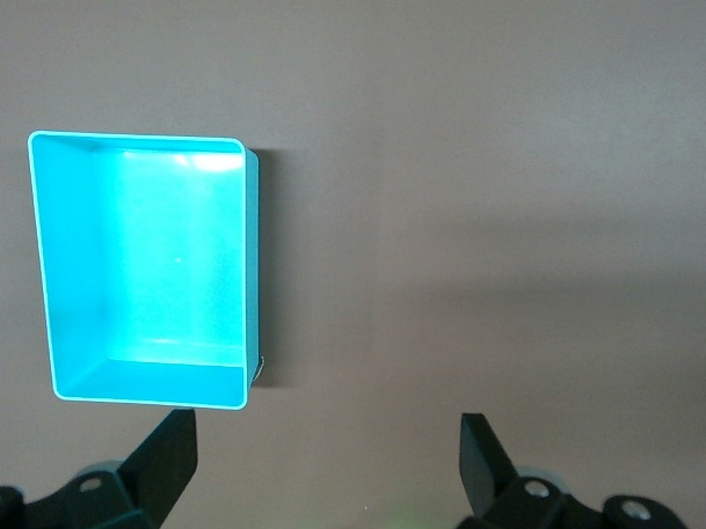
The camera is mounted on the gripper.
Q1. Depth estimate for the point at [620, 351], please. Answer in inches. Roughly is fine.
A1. Roughly 25 inches.

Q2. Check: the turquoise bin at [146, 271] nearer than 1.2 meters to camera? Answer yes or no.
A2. Yes

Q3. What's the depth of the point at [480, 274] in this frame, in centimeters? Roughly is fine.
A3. 61 centimeters.

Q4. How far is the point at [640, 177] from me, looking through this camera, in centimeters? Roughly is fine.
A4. That's 58 centimeters.

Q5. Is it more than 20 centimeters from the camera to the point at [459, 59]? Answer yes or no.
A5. Yes

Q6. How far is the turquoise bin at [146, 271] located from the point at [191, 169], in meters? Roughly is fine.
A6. Just about 0.16 meters.

